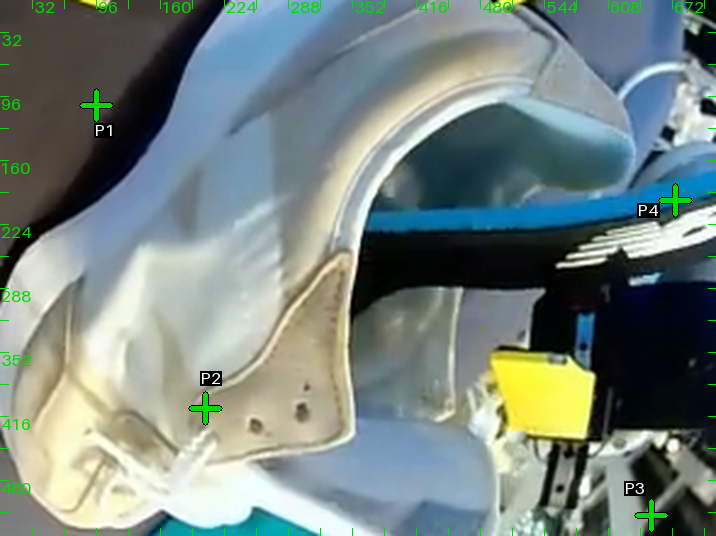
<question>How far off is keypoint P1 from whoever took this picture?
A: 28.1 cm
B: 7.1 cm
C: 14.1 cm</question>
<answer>C</answer>
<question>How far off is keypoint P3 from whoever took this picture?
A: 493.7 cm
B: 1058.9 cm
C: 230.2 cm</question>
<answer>A</answer>
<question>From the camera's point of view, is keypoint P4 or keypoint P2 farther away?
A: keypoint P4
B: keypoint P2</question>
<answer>B</answer>
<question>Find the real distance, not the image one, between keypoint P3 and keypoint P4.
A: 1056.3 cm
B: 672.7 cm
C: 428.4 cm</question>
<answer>B</answer>
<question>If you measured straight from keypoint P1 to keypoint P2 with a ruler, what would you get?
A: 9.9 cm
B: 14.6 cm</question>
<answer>A</answer>
